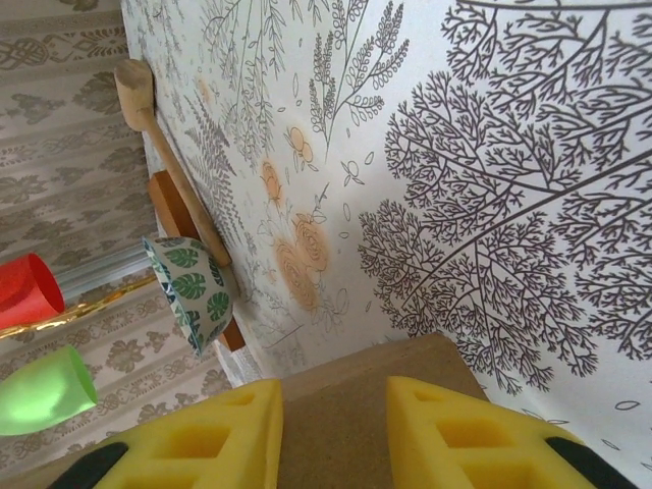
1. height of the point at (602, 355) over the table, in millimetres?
0 millimetres
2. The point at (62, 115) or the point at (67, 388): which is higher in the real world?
The point at (67, 388)
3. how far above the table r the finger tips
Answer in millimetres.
48 millimetres
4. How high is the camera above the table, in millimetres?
76 millimetres
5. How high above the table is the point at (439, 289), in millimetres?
0 millimetres
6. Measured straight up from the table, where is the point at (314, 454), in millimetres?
56 millimetres
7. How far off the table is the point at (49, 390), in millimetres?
202 millimetres
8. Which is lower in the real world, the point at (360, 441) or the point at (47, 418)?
The point at (360, 441)
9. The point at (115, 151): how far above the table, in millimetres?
32 millimetres
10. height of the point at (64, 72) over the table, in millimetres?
56 millimetres
